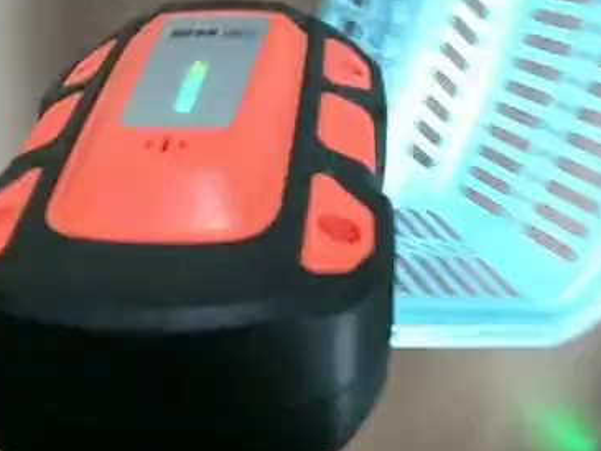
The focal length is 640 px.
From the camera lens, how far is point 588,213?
1.550 feet

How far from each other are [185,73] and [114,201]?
0.110 feet

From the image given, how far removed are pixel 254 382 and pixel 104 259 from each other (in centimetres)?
2.3

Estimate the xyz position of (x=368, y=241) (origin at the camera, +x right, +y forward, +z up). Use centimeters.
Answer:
(0.8, 8.0, -0.2)

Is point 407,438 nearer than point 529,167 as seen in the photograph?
No

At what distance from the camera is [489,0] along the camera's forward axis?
1.729 ft

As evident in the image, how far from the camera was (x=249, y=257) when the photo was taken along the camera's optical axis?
0.244ft

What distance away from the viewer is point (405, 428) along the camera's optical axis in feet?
2.42

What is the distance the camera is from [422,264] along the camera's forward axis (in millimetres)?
478

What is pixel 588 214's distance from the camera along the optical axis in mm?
473

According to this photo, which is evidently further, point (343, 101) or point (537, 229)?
point (537, 229)

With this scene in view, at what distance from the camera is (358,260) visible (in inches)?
3.03

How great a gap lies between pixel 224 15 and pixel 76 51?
339 millimetres

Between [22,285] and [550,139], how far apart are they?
489 millimetres

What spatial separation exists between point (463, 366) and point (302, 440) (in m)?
0.69

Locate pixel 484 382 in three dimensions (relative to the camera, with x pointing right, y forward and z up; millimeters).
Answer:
(210, 754, -181)

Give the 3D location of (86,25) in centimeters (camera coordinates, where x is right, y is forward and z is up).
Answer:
(-14.4, 41.7, 13.4)

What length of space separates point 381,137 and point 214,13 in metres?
0.04

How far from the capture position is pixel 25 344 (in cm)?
7.0

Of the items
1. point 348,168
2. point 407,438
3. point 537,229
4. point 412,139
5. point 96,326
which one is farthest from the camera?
point 407,438

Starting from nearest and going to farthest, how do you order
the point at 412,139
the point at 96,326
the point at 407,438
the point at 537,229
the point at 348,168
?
the point at 96,326, the point at 348,168, the point at 537,229, the point at 412,139, the point at 407,438

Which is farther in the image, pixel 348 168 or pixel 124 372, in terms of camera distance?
pixel 348 168

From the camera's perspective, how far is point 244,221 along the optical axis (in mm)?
78
